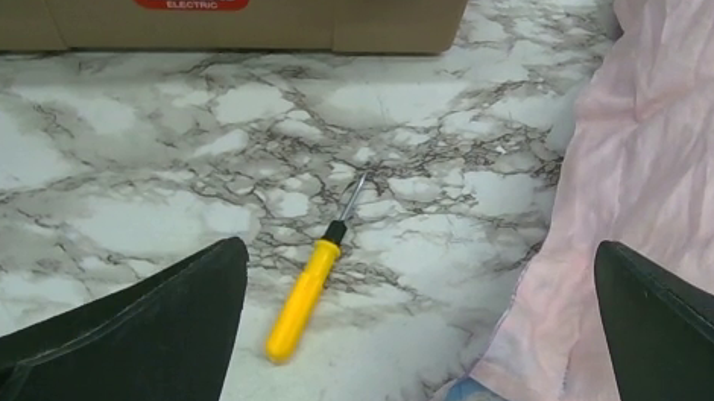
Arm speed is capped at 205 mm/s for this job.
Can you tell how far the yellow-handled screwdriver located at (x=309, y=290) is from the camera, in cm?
37.6
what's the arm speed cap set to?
The arm speed cap is 205 mm/s.
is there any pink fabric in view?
Yes, there's pink fabric along the right side.
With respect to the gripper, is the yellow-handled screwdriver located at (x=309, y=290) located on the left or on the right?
left
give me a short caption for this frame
Screwdriver on a marbled surface
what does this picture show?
A yellow-handled screwdriver lies on a marble-patterned surface between two dark gripper fingers, with pink cloth on the right and a brown box-like object at the top.
